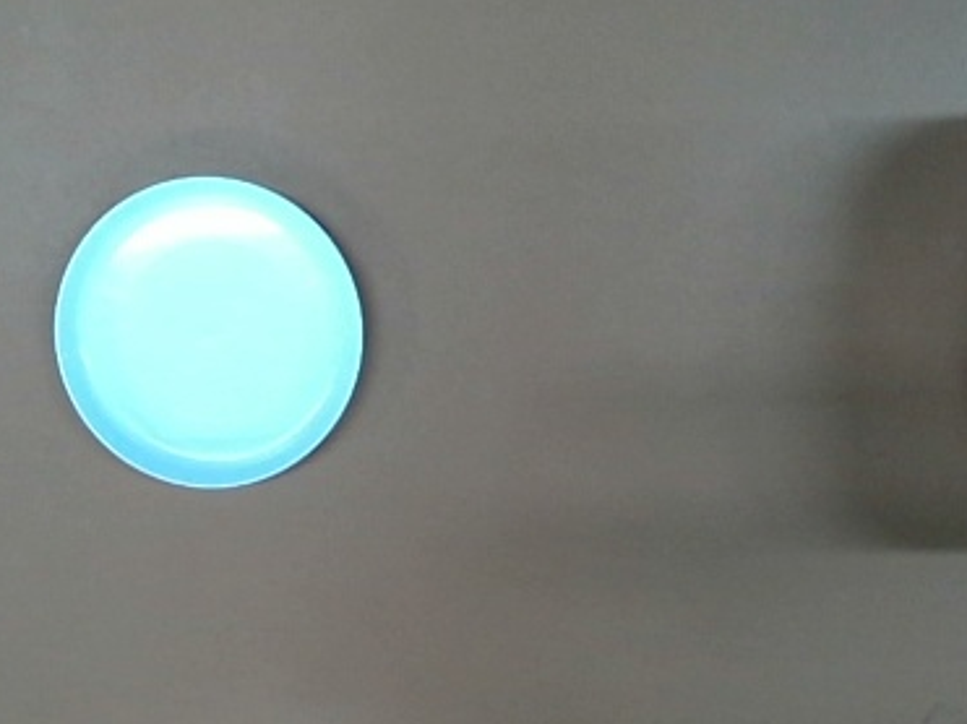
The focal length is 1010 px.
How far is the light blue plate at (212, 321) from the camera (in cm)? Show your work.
Real size: about 18.3 cm
Edges: (208, 178), (208, 485)
Apparent size = 485 - 178 = 307 px
Distance from the camera = focal length * real size / apparent size = 1010 * 18.3 / 307 = 60.2 cm
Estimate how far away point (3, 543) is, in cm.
64.6
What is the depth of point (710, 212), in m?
0.59
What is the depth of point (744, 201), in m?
0.59
